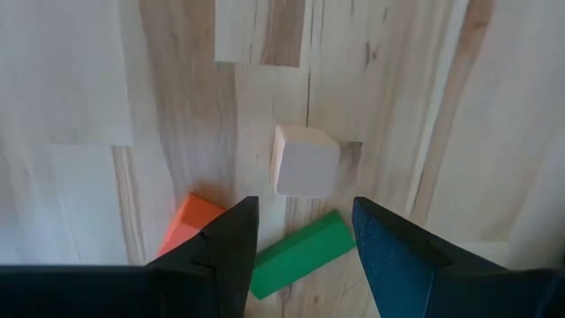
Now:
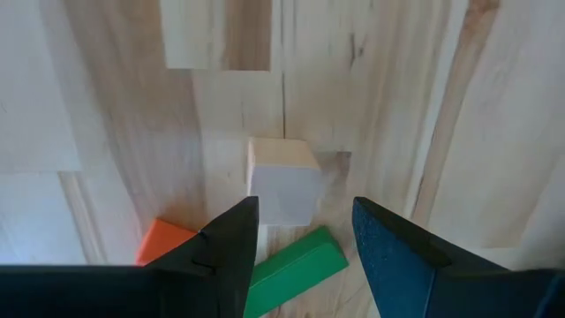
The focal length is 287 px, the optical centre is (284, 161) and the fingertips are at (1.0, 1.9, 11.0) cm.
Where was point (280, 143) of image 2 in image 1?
[303, 130]
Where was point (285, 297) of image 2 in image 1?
[296, 275]
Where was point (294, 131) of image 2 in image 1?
[315, 122]
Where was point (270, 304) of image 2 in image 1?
[281, 282]
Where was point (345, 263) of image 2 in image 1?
[352, 244]
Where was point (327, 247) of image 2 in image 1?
[337, 227]
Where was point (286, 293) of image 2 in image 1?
[298, 271]
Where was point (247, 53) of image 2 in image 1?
[281, 51]
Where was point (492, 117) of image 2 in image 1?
[484, 119]
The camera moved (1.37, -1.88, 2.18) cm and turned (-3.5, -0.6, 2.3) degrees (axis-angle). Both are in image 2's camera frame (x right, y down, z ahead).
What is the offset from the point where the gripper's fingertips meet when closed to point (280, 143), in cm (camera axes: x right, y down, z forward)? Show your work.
Same point in image 1: (303, 130)
Lens distortion: small
With the camera's turn undone = (303, 130) rotated by (3.5, 0.6, -2.3) degrees = (305, 111)
Parallax in y = 111 - 143 = -32 px
Pixels from centre = 111 - 161 = -50 px
Depth = (focal length * move down - pixels from centre * move ahead) / parallax = (287 * (-1.88) - (-50) * 2.18) / (-32) = (-539.56 - (-109)) / (-32) = -430.56 / (-32) = 13.5 cm
Right of the camera = (x - centre x) * depth / focal length = (280 - 284) * 13.5 / 287 = -0.2 cm
Down from the camera = (y - centre y) * depth / focal length = (143 - 161) * 13.5 / 287 = -0.8 cm
Offset = (right, down, depth) - fingertips = (-0.2, -0.8, 13.5) - (1.0, 1.9, 11.0) = (-1.2, -2.7, 2.5) cm
Between the fingers? no
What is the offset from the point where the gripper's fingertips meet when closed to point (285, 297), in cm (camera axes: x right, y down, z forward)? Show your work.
Same point in image 1: (296, 275)
Lens distortion: small
With the camera's turn undone = (296, 275) rotated by (3.5, 0.6, -2.3) degrees = (303, 255)
Parallax in y = 255 - 297 = -42 px
Pixels from centre = 255 - 161 = 94 px
Depth = (focal length * move down - pixels from centre * move ahead) / parallax = (287 * (-1.88) - 94 * 2.18) / (-42) = (-539.56 - 204.92) / (-42) = -744.48 / (-42) = 17.7 cm
Right of the camera = (x - centre x) * depth / focal length = (285 - 284) * 17.7 / 287 = 0.1 cm
Down from the camera = (y - centre y) * depth / focal length = (297 - 161) * 17.7 / 287 = 8.4 cm
Offset = (right, down, depth) - fingertips = (0.1, 8.4, 17.7) - (1.0, 1.9, 11.0) = (-0.9, 6.5, 6.7) cm
Between the fingers? no
